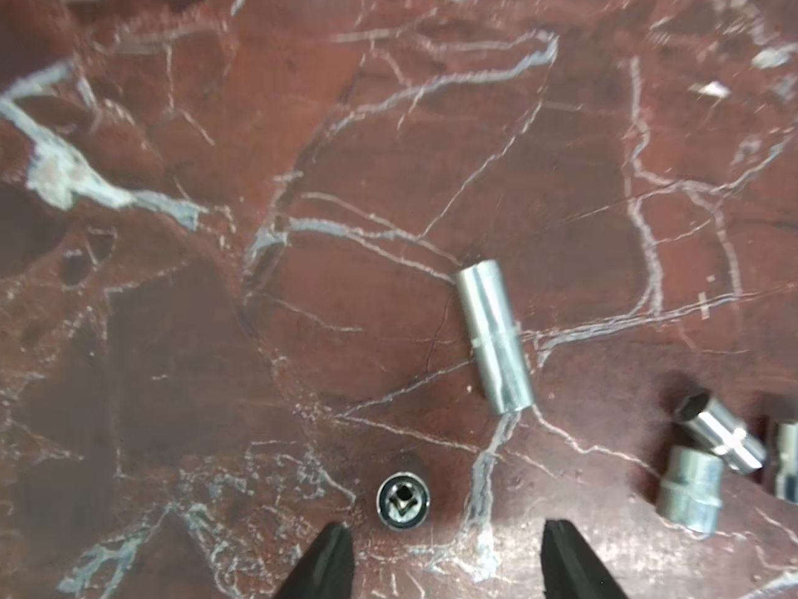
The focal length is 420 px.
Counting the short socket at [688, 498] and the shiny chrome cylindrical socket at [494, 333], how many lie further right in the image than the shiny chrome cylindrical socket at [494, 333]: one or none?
one
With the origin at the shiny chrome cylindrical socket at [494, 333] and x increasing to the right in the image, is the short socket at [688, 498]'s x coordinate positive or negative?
positive
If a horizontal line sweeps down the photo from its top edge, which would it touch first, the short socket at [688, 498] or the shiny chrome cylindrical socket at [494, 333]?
the shiny chrome cylindrical socket
